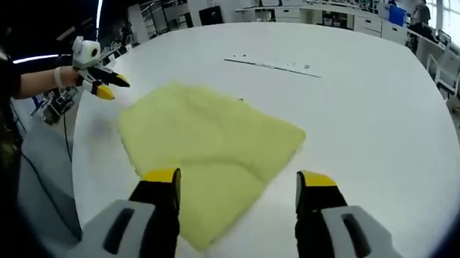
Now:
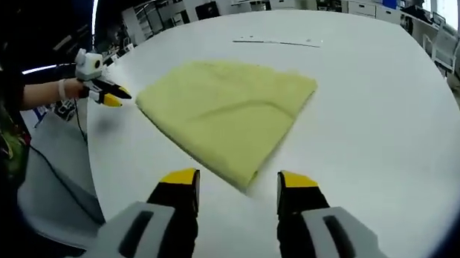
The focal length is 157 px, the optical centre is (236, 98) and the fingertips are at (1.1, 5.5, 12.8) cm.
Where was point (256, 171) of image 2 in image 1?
[215, 238]
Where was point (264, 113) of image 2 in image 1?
[236, 174]
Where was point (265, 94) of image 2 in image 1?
[241, 145]
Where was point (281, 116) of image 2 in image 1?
[252, 181]
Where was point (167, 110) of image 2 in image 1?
[142, 144]
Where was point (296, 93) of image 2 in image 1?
[277, 150]
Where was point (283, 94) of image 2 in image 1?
[261, 149]
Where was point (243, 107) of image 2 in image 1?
[214, 160]
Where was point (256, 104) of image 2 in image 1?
[228, 161]
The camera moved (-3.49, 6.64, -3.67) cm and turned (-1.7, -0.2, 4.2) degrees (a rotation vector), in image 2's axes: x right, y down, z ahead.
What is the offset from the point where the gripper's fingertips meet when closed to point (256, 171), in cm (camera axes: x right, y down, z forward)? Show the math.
Match in image 1: (215, 238)
Lens distortion: too large to triangulate
Estimated depth ≈ 15.5 cm
Right of the camera ≈ 2.1 cm
Down from the camera ≈ 7.8 cm
Offset = (right, down, depth) − fingertips = (2.1, 7.8, 15.5) − (1.1, 5.5, 12.8) = (1.0, 2.3, 2.7) cm
Is that point where the fingertips would close? no
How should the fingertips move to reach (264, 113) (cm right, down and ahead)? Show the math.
Match in image 1: (236, 174)
Lens distortion: too large to triangulate
Estimated depth ≈ 21.6 cm
Right of the camera ≈ 4.0 cm
Down from the camera ≈ 2.0 cm
Offset = (right, down, depth) − fingertips = (4.0, 2.0, 21.6) − (1.1, 5.5, 12.8) = (2.9, -3.5, 8.8) cm
Is that point where the fingertips would close? no
